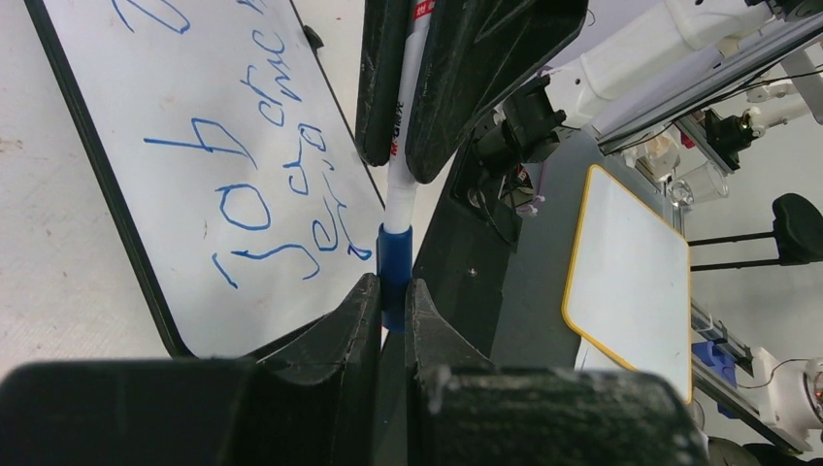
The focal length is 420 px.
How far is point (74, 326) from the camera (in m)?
0.30
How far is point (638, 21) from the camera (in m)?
0.41
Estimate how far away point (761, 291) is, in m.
2.08
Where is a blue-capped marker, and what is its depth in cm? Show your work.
Pixel: (392, 243)
Endpoints: (379, 278), (411, 278)
Span in the image = 411 - 379 = 32 px
Actual span ~ 1.0 cm
Distance = focal length * actual span / span in the image = 420 * 1.0 / 32 = 13.1 cm
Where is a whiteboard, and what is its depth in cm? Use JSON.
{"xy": [238, 186], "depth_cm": 25.1}
